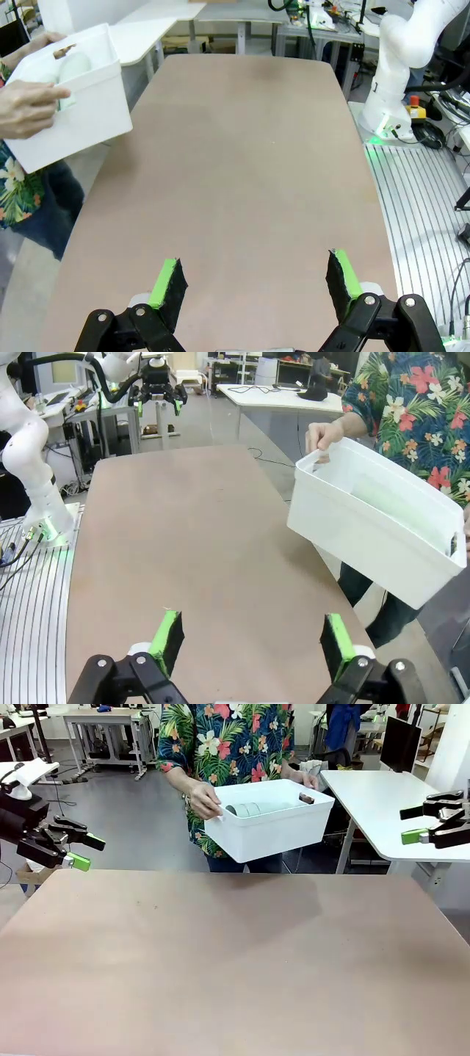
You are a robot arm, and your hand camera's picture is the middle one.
### Is the point at x=208, y=650 further back in the scene than the basket at pixel x=374, y=524? (yes/no)
yes

### Is the point at x=317, y=367 in front of the point at x=303, y=632, as seen from the camera? (yes/no)
no

### Of the point at x=364, y=604 and the point at x=257, y=443, which has the smaller depth?
point at x=364, y=604

